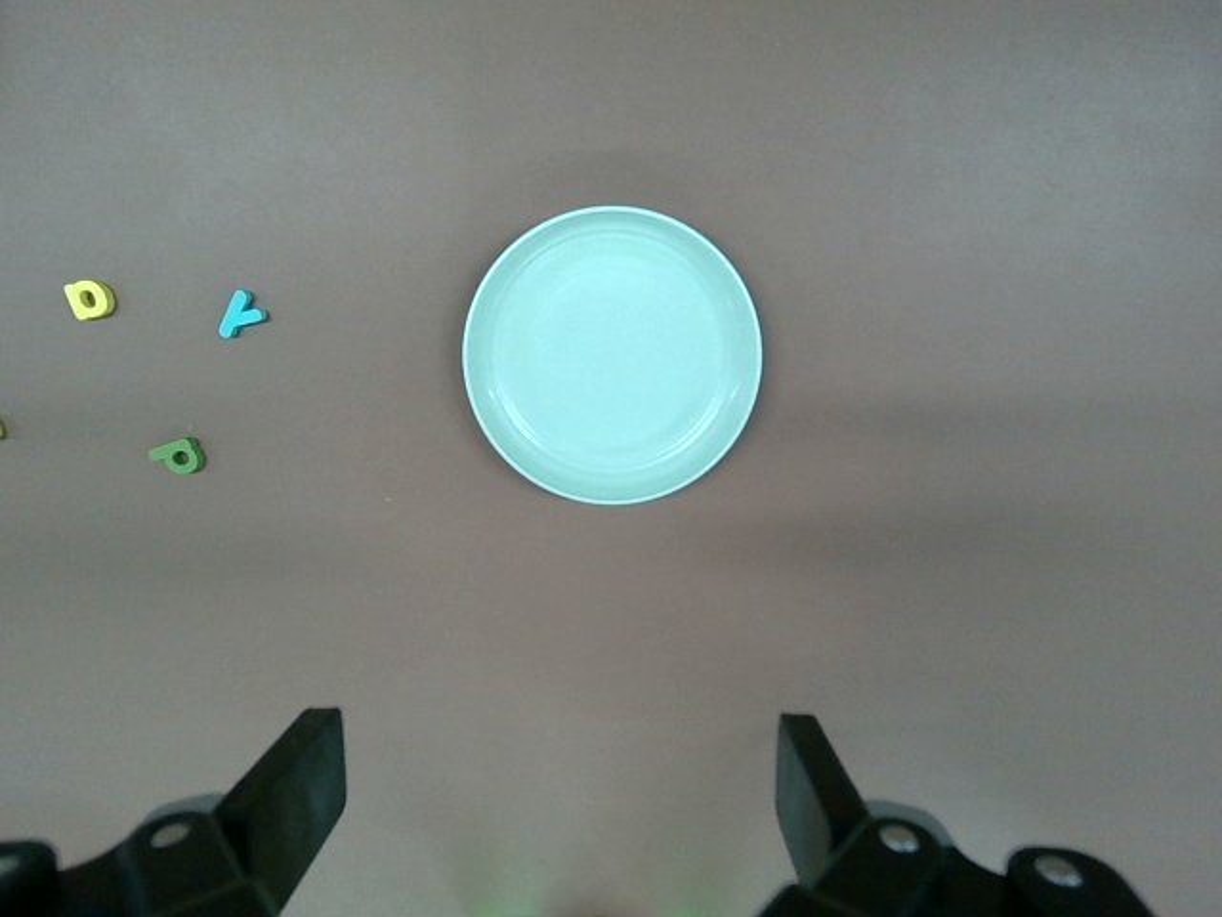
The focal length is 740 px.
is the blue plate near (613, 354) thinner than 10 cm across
no
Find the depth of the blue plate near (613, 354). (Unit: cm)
Close to 50.7 cm.
